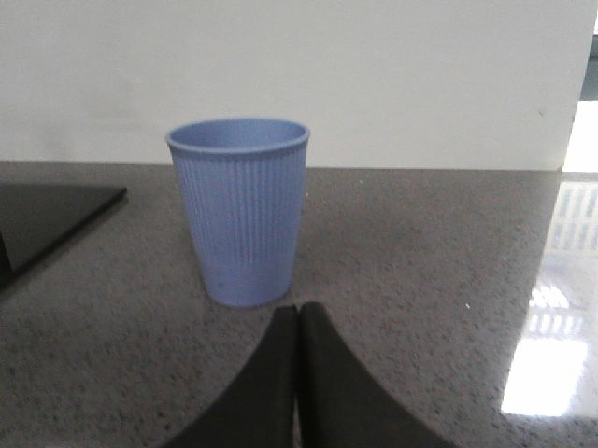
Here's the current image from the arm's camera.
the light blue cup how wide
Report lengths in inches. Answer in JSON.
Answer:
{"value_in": 2.5}
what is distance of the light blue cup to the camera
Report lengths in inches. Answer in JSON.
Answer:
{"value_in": 9.1}
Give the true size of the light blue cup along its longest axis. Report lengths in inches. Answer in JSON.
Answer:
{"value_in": 4.7}
